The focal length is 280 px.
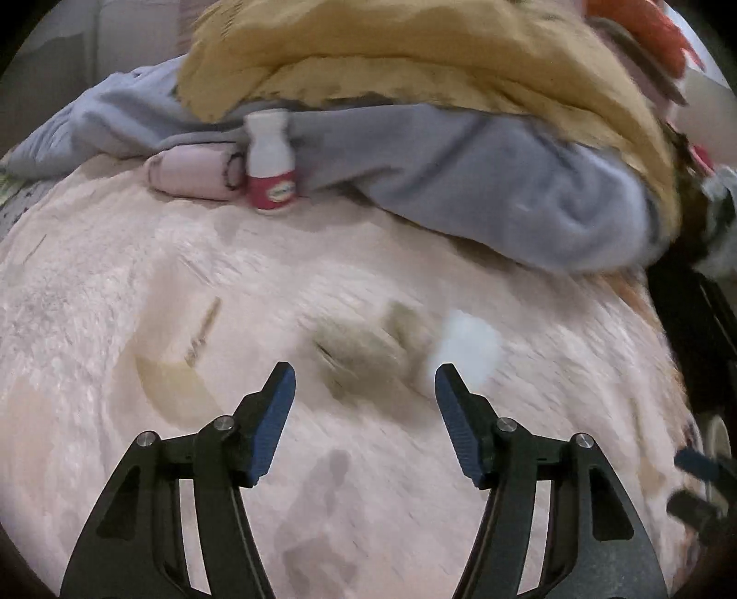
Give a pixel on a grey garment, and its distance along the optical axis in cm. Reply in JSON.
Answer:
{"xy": [484, 184], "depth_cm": 20.8}

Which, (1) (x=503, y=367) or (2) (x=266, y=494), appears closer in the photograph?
(2) (x=266, y=494)

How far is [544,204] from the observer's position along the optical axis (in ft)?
0.572

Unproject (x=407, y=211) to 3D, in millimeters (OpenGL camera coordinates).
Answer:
(40, 84, -255)

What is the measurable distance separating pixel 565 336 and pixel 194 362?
29.6 centimetres

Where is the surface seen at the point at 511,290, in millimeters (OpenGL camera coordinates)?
(133, 10, -234)

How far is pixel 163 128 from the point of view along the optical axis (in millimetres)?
255

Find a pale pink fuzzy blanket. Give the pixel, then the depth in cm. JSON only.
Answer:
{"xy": [137, 257], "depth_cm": 19.0}

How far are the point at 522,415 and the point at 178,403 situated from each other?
0.230 metres

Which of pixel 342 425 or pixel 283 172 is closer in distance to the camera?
pixel 342 425

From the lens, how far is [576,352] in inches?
7.53

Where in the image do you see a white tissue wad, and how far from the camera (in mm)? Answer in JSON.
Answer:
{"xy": [469, 341], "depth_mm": 168}

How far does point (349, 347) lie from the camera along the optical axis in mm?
151

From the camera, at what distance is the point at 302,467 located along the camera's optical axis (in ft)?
0.451

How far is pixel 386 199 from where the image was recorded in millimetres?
256

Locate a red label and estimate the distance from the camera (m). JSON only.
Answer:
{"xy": [271, 191], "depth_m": 0.258}

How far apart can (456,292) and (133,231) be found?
1.102 feet

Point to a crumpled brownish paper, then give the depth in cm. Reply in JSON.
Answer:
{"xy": [363, 349], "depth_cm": 14.9}

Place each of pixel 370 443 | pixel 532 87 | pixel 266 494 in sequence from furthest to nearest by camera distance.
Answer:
pixel 532 87, pixel 370 443, pixel 266 494

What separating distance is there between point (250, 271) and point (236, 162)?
5.35 inches

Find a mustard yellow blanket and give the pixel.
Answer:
[392,50]

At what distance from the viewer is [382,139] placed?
8.51 inches

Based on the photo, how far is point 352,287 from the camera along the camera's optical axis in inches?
8.60
